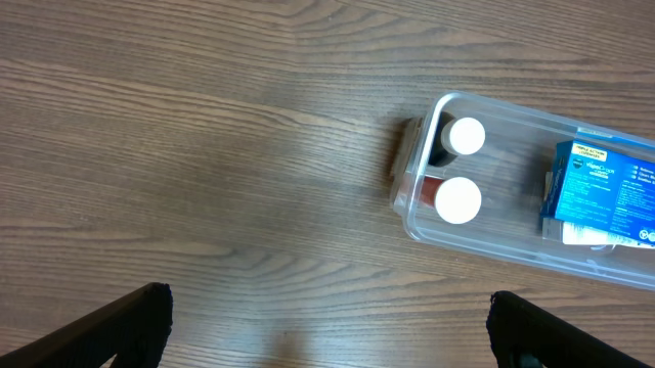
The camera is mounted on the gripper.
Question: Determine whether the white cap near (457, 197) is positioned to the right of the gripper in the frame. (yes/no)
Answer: yes

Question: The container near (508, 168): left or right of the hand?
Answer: right

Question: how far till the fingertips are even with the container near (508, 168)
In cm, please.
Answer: roughly 29.0 cm

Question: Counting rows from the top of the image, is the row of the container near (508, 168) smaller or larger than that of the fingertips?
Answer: smaller

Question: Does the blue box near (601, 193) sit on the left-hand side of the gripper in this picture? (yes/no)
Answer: no

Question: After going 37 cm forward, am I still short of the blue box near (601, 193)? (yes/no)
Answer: no

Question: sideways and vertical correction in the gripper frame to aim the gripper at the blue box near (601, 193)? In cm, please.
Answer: 27.4 cm right, 8.1 cm down

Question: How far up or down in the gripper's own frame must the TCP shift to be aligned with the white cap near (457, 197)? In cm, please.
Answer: 4.3 cm down

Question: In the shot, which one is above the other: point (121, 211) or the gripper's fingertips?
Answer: point (121, 211)

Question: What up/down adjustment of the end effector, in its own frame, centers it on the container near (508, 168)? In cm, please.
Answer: 8.2 cm down

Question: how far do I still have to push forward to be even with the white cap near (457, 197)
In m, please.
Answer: roughly 0.143 m

